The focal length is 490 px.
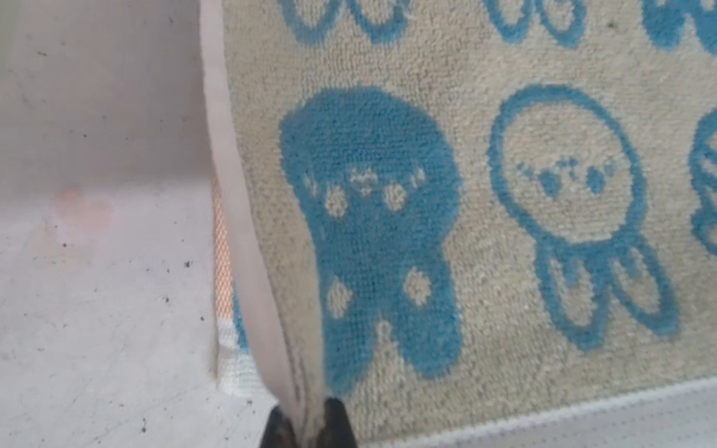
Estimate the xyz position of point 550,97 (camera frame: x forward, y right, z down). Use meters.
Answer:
(0.148, 0.055, -0.036)

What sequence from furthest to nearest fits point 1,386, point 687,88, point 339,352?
point 687,88 > point 1,386 > point 339,352

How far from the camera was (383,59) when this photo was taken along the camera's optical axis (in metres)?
0.131

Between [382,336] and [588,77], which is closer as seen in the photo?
[382,336]

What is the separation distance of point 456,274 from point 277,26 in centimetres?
7.4

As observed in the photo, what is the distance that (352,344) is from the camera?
11.0cm

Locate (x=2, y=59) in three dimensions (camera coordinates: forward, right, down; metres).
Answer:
(0.124, -0.099, -0.043)

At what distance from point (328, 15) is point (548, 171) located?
7.4cm

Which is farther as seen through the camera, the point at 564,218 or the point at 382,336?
the point at 564,218

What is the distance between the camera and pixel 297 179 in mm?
120

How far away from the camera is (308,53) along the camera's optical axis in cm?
12.4

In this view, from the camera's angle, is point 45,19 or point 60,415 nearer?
point 45,19

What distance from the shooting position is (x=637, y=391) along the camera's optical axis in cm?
13.6

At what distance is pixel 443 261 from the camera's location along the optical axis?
0.421 ft

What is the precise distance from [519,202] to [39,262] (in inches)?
5.44

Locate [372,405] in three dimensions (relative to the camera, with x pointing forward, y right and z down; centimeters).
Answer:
(10.9, 0.2, 3.4)

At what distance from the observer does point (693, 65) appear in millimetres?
168

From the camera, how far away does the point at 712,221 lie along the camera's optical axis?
16.4cm

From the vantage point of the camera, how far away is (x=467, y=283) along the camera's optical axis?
129mm

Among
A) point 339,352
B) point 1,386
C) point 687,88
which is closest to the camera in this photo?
point 339,352

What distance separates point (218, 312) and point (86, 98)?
0.240 ft

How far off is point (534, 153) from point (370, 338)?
71 millimetres

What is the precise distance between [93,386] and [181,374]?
2.6 centimetres
